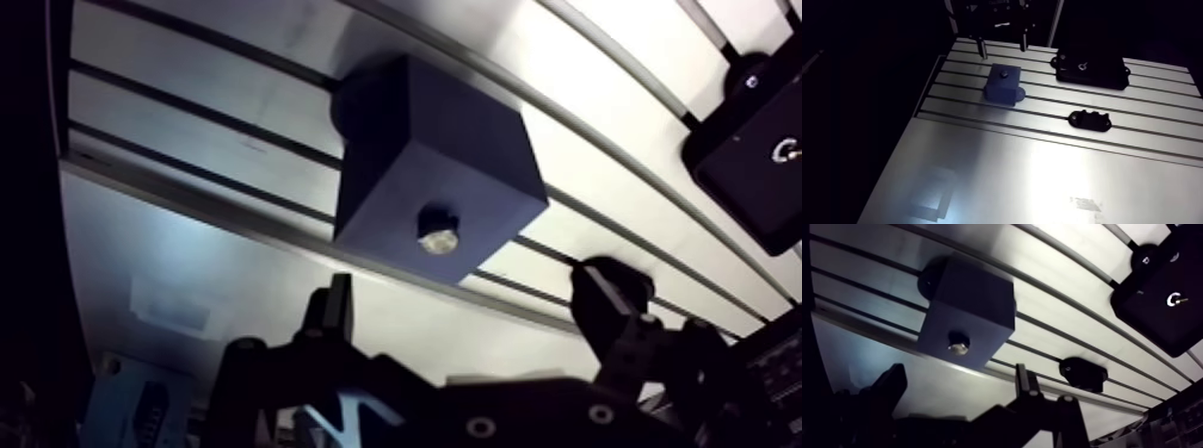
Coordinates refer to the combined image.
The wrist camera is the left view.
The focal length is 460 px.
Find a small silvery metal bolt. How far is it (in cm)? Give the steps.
Position in the image: (439, 236)
Edges: (418, 242), (457, 242)
Span in pixels = 457 - 418 = 39 px
Real span: about 1.8 cm
Distance from the camera = focal length * real span / span in pixels = 460 * 1.8 / 39 = 21.2 cm
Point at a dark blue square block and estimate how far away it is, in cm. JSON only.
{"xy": [430, 179], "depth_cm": 18.8}
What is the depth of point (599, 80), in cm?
22.0
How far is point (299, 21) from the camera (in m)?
0.204
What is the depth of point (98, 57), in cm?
21.2
